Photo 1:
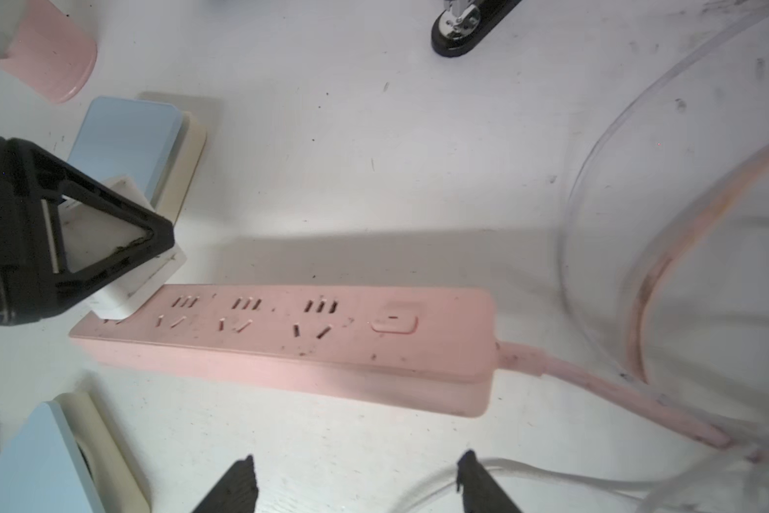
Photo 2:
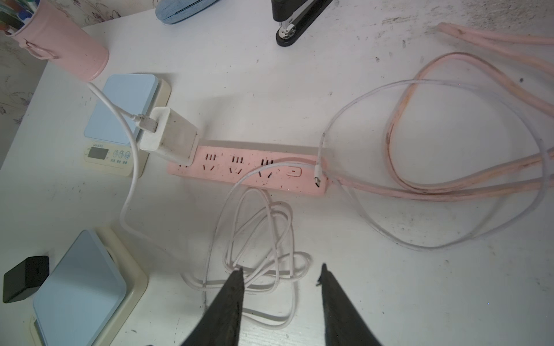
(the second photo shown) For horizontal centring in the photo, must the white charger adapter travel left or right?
Right
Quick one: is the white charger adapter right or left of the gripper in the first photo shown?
Left
